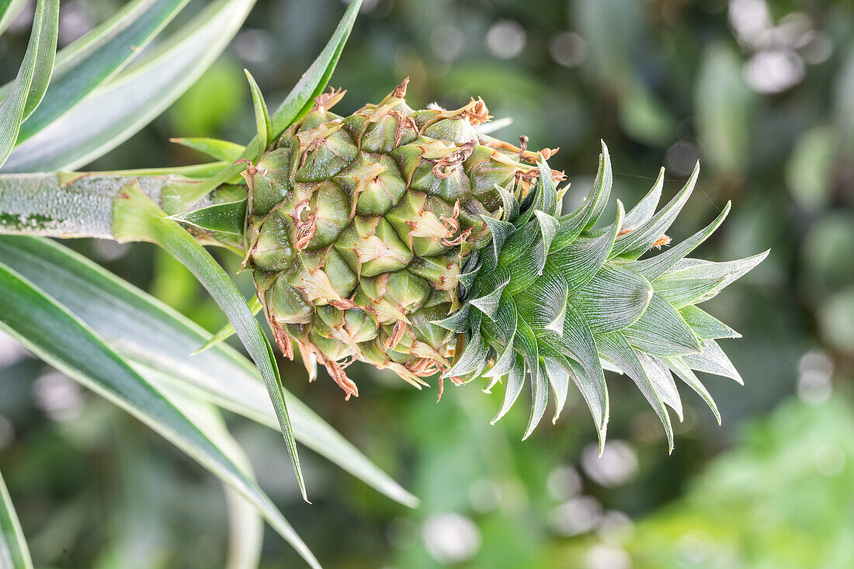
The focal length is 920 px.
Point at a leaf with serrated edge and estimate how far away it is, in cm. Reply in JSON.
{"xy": [219, 287], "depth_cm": 32.1}
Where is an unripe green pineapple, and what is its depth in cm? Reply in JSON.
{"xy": [470, 261], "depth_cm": 36.2}
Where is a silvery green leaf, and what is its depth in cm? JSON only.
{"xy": [634, 372], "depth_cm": 35.1}
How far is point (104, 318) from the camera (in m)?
0.379
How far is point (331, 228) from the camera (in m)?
0.347
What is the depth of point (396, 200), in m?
0.352
